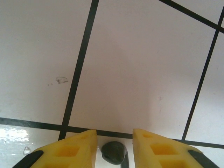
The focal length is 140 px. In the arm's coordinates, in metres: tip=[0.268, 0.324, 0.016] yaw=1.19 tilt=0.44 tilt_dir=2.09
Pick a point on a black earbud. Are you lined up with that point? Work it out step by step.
Black earbud: at (114, 154)
Spot straight below the gripper: (112, 132)
Offset right in the picture ~ -0.001 m
Offset up in the picture ~ -0.012 m
Picture right, in the arm's axes = (cos(yaw), sin(yaw)) = (cos(1.19), sin(1.19)) = (0.372, 0.928)
Picture up, in the arm's axes = (-sin(yaw), cos(yaw)) = (-0.928, 0.372)
Move = offset right * picture right + offset up * picture up = -0.001 * (0.372, 0.928) + (-0.012) * (-0.928, 0.372) = (0.011, -0.005) m
New position = tip + move = (0.268, 0.324) + (0.011, -0.005) = (0.279, 0.319) m
Length of the move = sqrt(0.011**2 + (-0.005)**2) = 0.012 m
Lined up (within 0.02 m)? 0.012 < 0.02, so yes
